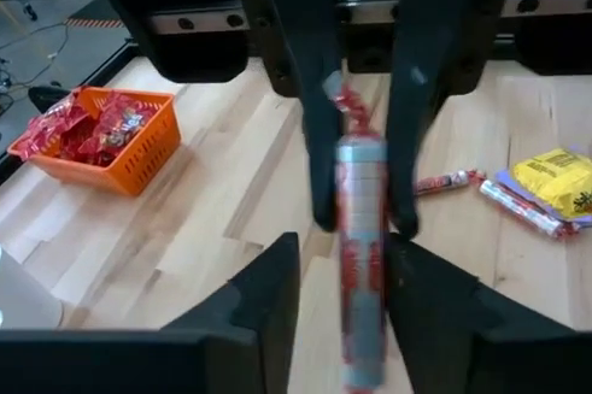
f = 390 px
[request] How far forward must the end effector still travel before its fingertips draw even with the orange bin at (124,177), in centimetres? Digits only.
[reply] 25.6
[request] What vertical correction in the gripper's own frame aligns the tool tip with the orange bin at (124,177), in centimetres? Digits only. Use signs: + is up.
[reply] -7.0
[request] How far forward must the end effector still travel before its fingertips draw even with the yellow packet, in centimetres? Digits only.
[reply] 17.5
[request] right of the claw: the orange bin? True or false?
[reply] False.
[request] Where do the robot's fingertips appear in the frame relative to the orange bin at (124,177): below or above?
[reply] Below.
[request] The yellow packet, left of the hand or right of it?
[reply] right
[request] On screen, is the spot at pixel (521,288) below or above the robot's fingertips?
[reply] Below.
